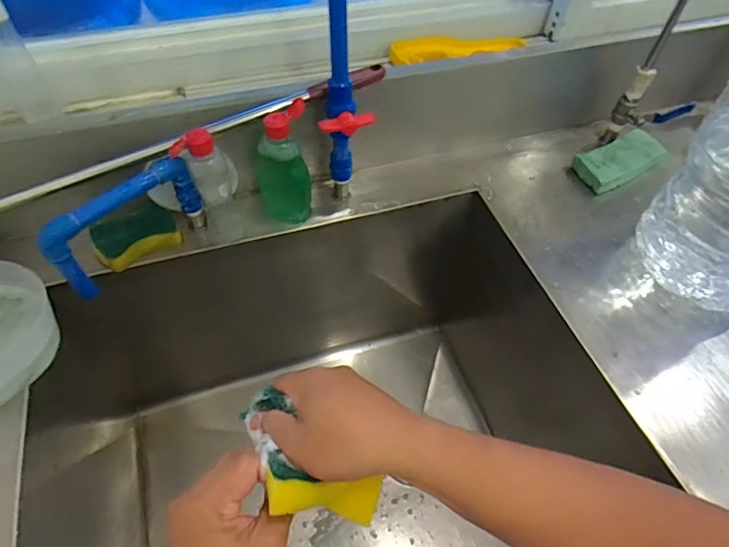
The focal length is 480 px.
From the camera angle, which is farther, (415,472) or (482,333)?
(482,333)

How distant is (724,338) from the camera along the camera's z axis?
1.930 ft

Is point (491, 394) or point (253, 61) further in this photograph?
point (491, 394)

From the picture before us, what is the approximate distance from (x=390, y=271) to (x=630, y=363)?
563 millimetres

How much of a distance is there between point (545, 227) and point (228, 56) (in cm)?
49.7

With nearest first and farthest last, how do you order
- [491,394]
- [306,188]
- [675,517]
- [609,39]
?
[675,517]
[306,188]
[609,39]
[491,394]

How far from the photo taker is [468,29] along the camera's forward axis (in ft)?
2.51

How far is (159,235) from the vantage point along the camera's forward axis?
0.61 m

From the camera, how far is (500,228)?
68.1 cm

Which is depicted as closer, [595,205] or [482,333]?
[595,205]

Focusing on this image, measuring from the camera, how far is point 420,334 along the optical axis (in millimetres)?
1004

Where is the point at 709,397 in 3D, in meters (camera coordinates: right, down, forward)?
(0.381, 0.137, 0.534)

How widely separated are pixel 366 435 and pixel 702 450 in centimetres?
41.8

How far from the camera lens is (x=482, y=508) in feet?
0.95

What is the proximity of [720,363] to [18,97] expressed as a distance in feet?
2.83

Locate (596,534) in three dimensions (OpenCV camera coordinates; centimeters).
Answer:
(13.0, 14.6, 27.1)

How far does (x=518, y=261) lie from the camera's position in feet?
2.16

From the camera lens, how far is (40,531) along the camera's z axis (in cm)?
47.0

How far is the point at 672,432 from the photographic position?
513 millimetres

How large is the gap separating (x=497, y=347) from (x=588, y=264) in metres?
0.21

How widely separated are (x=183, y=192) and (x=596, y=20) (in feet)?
2.22

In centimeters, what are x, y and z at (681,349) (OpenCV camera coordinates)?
(37.6, 9.0, 57.3)

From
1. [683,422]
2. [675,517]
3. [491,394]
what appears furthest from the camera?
[491,394]
